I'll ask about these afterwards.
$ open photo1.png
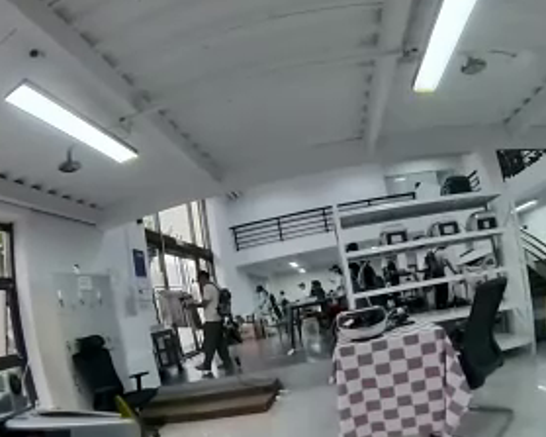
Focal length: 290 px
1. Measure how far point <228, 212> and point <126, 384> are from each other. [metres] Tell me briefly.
Looks like 2.96 m.
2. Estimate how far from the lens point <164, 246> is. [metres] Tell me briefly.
About 5.00 m.
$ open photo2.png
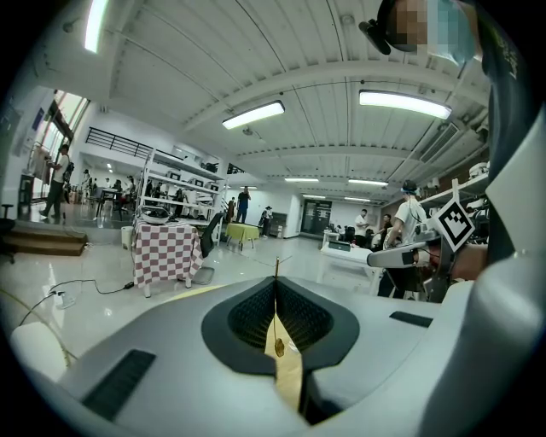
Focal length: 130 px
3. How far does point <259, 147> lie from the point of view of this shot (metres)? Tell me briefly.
3.52 m.
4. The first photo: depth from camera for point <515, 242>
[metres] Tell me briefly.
Estimated at 2.86 m.
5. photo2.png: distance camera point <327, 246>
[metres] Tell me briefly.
About 1.45 m.
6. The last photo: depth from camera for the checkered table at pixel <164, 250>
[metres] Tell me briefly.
Maybe 1.07 m.
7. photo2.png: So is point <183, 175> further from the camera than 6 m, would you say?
no
